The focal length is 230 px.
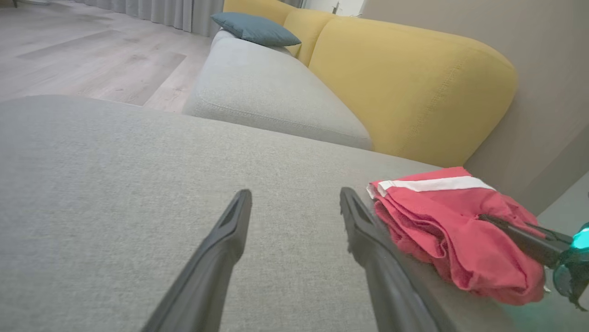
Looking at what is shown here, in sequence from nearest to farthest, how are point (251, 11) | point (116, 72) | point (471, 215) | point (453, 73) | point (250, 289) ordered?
point (250, 289)
point (471, 215)
point (453, 73)
point (116, 72)
point (251, 11)

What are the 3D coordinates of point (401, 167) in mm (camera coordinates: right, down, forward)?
(223, -18, 467)

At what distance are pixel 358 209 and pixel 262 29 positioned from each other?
1714 mm

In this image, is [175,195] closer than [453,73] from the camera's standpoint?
Yes

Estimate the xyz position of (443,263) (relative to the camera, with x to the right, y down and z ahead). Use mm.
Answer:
(150, 87, 221)

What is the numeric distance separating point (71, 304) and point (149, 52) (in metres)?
2.23

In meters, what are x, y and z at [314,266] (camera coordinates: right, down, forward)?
(0.019, 0.083, 0.205)

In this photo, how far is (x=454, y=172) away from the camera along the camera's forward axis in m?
0.30

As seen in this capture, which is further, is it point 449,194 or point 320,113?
point 320,113

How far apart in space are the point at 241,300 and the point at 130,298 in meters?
0.07

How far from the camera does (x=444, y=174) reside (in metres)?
0.30

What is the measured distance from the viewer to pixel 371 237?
0.08 m

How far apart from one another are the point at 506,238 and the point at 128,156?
0.40 metres

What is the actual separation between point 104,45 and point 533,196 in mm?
2544

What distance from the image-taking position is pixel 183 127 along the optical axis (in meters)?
0.34

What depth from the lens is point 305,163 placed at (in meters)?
0.34

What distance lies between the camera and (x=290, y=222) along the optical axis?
0.24m

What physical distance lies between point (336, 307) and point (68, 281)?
0.19 m

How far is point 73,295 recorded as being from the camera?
0.443ft

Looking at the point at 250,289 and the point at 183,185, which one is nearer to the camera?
the point at 250,289

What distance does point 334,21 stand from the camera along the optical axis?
1.32 m

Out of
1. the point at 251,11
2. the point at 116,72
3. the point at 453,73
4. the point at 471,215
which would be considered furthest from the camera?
the point at 251,11

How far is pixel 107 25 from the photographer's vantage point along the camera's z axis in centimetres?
207.7
